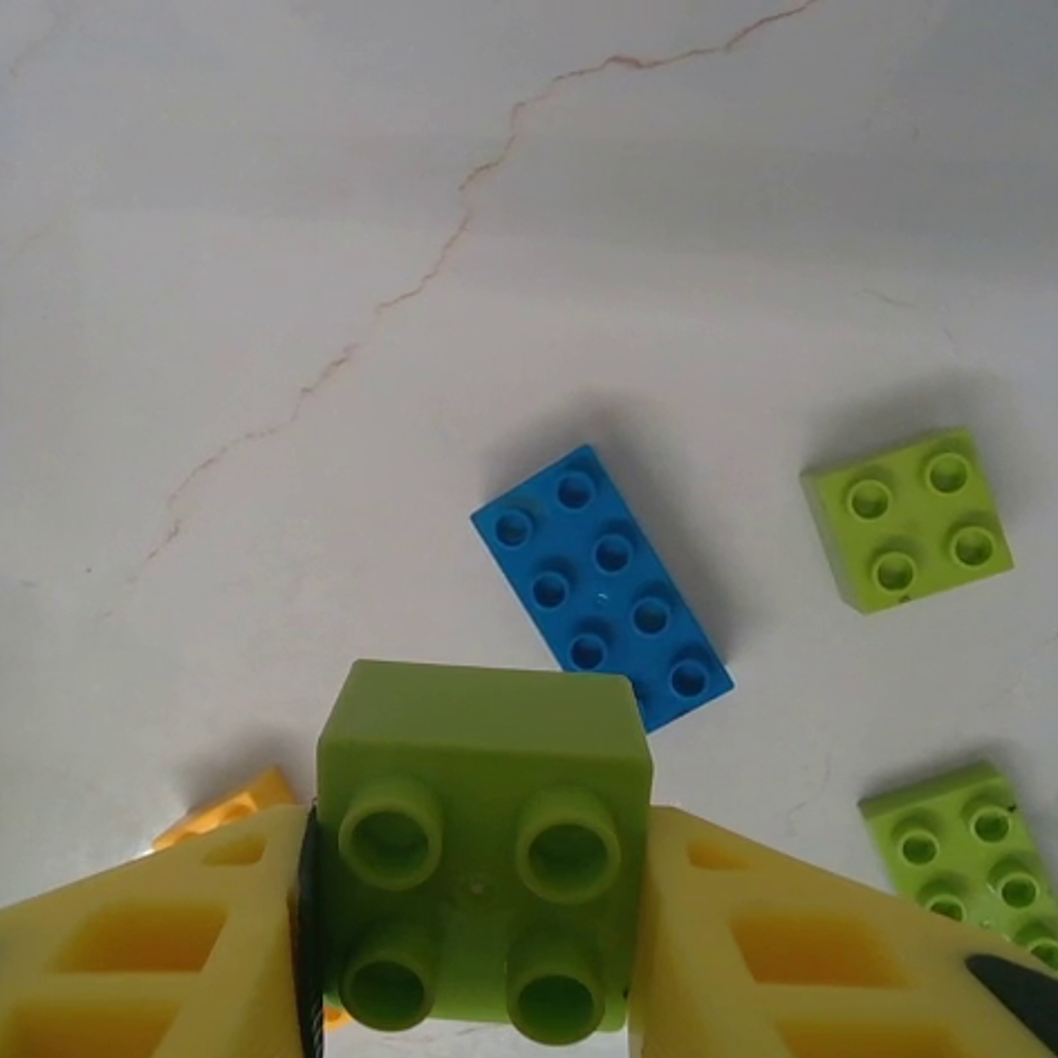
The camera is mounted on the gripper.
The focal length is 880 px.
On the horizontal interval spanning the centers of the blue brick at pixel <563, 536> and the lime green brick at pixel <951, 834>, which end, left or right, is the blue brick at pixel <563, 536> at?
left
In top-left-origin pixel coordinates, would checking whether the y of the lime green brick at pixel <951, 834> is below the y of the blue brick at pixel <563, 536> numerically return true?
no
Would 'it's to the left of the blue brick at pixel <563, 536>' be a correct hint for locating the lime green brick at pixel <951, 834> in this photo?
no
